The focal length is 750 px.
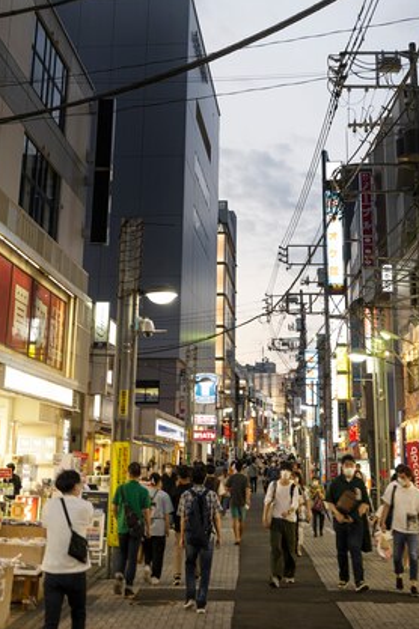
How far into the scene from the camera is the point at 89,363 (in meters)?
29.4

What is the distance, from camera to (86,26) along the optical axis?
5955 centimetres

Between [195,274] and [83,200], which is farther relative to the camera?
[195,274]

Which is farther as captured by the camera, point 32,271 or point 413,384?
point 413,384

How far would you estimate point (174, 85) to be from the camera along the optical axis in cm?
6205

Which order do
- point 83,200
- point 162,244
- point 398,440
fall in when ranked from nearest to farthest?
point 83,200, point 398,440, point 162,244

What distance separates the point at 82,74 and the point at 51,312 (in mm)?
9425

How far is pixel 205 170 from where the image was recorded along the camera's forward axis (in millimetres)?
74007

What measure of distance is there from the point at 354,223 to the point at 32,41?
3390 centimetres

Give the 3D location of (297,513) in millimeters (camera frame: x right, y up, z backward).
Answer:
(1444, -3250, -12480)

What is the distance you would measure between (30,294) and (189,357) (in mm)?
22958

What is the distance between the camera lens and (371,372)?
4125 centimetres

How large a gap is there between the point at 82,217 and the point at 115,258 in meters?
27.9

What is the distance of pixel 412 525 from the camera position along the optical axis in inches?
437

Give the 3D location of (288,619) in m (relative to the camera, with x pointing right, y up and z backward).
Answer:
(0.98, -3.76, -9.51)

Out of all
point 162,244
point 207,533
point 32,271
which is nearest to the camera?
point 207,533

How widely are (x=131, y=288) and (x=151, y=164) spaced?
45.0 meters

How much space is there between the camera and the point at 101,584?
40.9 ft

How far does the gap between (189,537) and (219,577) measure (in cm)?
363

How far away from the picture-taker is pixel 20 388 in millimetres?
20637

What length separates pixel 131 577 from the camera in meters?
10.9

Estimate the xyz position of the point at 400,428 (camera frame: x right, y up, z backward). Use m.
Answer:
(8.94, -5.32, -35.39)

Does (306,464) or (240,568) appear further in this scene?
(306,464)
